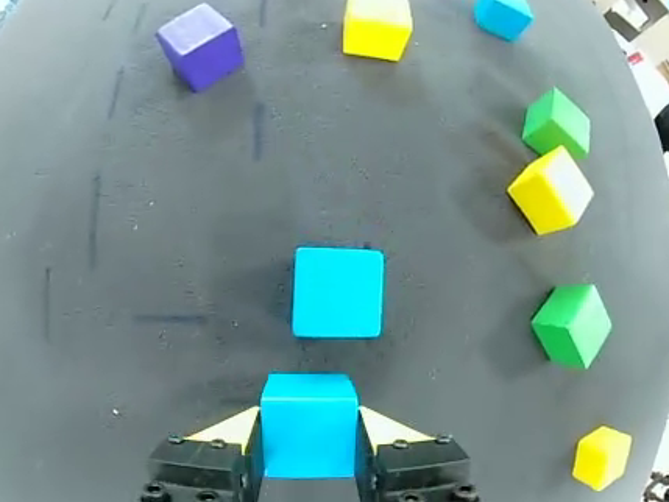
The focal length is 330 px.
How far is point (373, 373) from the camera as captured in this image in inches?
5.36

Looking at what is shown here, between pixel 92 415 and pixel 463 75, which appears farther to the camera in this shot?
pixel 463 75

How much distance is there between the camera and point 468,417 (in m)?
0.138

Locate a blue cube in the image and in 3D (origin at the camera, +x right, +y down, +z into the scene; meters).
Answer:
(311, 426), at (-0.007, 0.054, 0.091)

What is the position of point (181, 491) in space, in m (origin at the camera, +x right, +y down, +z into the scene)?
(-0.034, 0.054, 0.053)

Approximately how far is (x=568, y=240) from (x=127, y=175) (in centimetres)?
24.2

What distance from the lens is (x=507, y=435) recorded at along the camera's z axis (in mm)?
139

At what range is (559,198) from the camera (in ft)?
0.416

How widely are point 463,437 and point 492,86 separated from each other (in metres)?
0.198

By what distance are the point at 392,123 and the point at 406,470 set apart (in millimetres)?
146

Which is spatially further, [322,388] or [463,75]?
[463,75]

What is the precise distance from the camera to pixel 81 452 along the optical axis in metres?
0.111

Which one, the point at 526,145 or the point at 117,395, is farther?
the point at 526,145

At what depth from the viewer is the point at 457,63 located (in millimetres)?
167

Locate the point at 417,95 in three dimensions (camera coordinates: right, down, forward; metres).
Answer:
(0.045, -0.084, 0.158)

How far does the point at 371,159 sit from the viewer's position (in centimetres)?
15.0

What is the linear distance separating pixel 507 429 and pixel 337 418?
113 mm

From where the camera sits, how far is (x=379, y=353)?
13.8 centimetres
